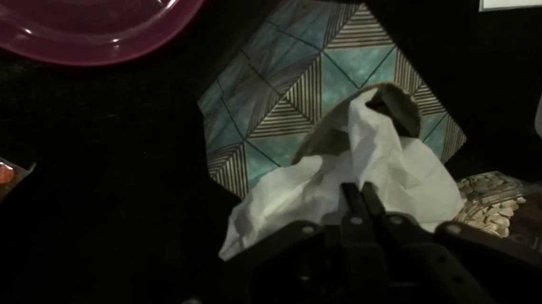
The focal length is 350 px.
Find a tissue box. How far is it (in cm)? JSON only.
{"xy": [320, 51], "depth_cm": 15.9}
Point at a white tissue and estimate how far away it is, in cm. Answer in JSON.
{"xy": [390, 161], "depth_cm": 17.2}
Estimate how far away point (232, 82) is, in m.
0.218
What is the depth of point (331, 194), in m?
0.168
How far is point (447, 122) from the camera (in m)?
0.202
